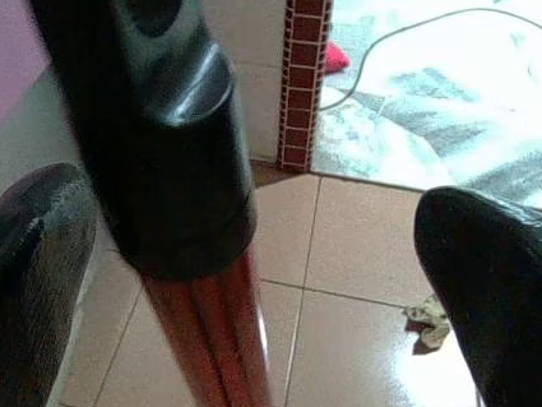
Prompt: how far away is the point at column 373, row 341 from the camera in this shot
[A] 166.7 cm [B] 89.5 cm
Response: [B]

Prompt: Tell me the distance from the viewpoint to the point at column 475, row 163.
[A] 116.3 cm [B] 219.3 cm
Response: [A]

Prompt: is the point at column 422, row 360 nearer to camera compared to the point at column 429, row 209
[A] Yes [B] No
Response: [B]

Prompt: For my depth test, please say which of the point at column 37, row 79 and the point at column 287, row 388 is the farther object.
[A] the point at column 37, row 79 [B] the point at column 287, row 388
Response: [B]

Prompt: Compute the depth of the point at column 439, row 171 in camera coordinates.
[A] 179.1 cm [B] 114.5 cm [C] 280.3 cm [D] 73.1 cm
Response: [B]

